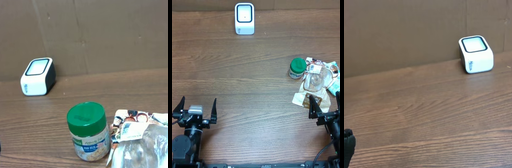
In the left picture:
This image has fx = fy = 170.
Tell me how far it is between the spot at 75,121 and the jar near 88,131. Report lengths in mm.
26 mm

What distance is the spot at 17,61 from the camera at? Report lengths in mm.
715 mm

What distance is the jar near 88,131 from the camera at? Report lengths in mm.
271 mm

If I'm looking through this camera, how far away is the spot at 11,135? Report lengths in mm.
414 mm

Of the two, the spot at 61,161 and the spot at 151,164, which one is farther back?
The spot at 61,161

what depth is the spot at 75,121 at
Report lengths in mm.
280 mm

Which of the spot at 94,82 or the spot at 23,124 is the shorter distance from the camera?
The spot at 23,124

